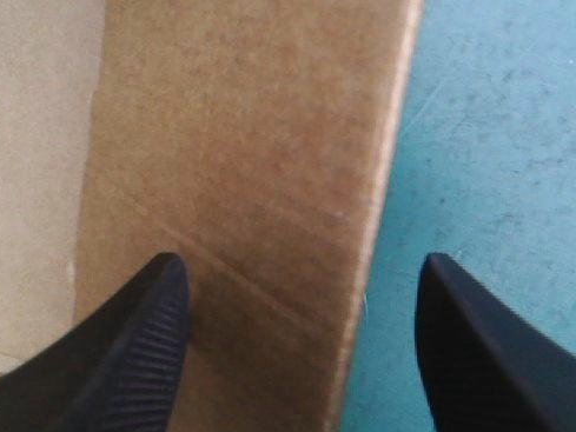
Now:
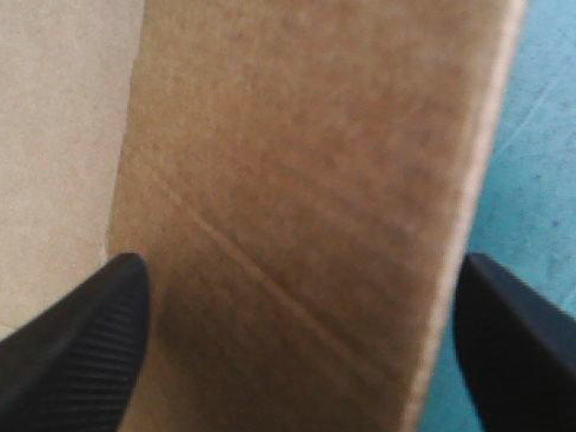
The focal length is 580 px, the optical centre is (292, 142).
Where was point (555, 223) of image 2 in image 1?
[441, 200]
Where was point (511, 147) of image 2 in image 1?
[408, 135]
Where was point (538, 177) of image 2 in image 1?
[429, 160]
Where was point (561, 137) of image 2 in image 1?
[448, 127]
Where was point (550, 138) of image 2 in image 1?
[440, 128]
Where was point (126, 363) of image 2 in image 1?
on the gripper
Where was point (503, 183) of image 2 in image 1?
[401, 165]
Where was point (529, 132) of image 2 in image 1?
[423, 122]
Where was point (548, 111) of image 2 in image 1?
[438, 105]
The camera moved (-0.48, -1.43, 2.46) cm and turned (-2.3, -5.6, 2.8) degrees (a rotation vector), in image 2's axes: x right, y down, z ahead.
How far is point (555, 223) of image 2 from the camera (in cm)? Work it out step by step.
In image 1: (441, 200)
Lens distortion: small
Corrected for the turn = (441, 200) rotated by (2.3, 5.6, -2.8) degrees = (505, 169)
Disparity in y = 169 − 223 = -54 px
Pixels from centre = 169 − 142 = 27 px
Depth = (focal length × move down − pixels from centre × move ahead) / disparity = (580 × (-1.43) − 27 × 2.46) / (-54) = (-829.4 − 66.42) / (-54) = -895.82 / (-54) = 16.6 cm
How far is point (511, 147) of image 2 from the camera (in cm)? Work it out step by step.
In image 1: (408, 135)
Lens distortion: small
Corrected for the turn = (408, 135) rotated by (2.3, 5.6, -2.8) degrees = (467, 104)
Disparity in x = 467 − 511 = -44 px
Pixels from centre = 467 − 292 = 175 px
Depth = (focal length × move right − pixels from centre × move ahead) / disparity = (580 × (-0.48) − 175 × 2.46) / (-44) = (-278.4 − 430.5) / (-44) = -708.9 / (-44) = 16.1 cm
